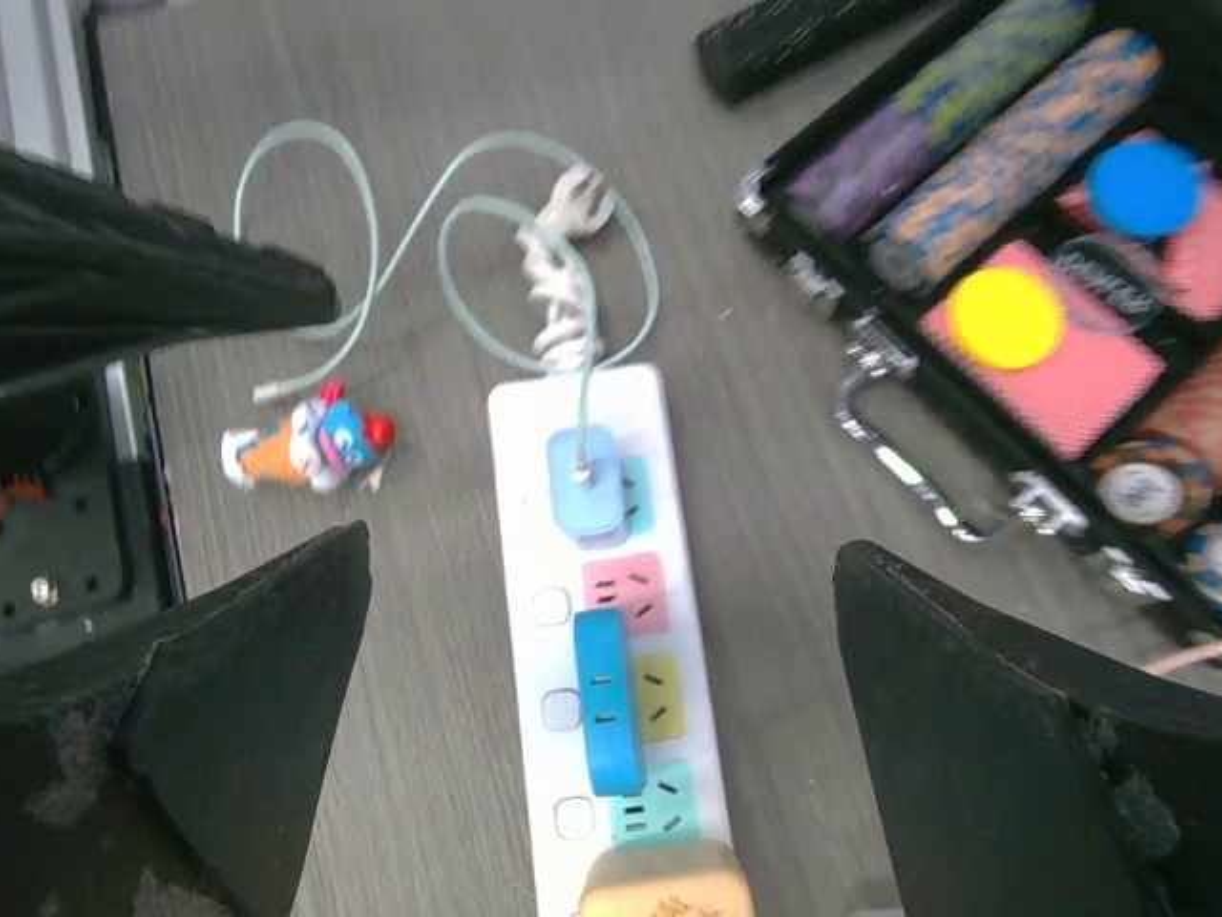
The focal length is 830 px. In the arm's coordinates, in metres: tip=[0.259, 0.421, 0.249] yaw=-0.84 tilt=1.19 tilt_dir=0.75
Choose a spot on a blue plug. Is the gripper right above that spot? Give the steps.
Blue plug: at (613, 744)
Going straight down, the gripper lands at: (622, 638)
Offset right in the image ≈ -0.002 m
Offset up in the image ≈ -0.036 m
Image right, in the arm's axes = (cos(yaw), sin(yaw)) = (cos(-0.84), sin(-0.84)) = (0.667, -0.745)
Image up, in the arm's axes = (-sin(yaw), cos(yaw)) = (0.745, 0.667)
Move = offset right × image right + offset up × image up = -0.002 × (0.667, -0.745) + (-0.036) × (0.745, 0.667) = (-0.028, -0.023) m
Goal = tip + move = (0.259, 0.421) + (-0.028, -0.023) = (0.231, 0.398) m
Length of the move = √((-0.028)² + (-0.023)²) = 0.036 m
Lined up (within 0.02 m)? 0.036 ≥ 0.02, so no
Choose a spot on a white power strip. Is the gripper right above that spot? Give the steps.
White power strip: at (562, 581)
Going straight down, the gripper lands at: (622, 638)
Offset right in the image ≈ -0.027 m
Offset up in the image ≈ 0.028 m
Image right, in the arm's axes = (cos(yaw), sin(yaw)) = (cos(-0.84), sin(-0.84)) = (0.667, -0.745)
Image up, in the arm's axes = (-sin(yaw), cos(yaw)) = (0.745, 0.667)
Move = offset right × image right + offset up × image up = -0.027 × (0.667, -0.745) + 0.028 × (0.745, 0.667) = (0.003, 0.039) m
Goal = tip + move = (0.259, 0.421) + (0.003, 0.039) = (0.262, 0.460) m
Length of the move = √(0.003² + 0.039²) = 0.039 m
Lined up (within 0.02 m)? 0.039 ≥ 0.02, so no
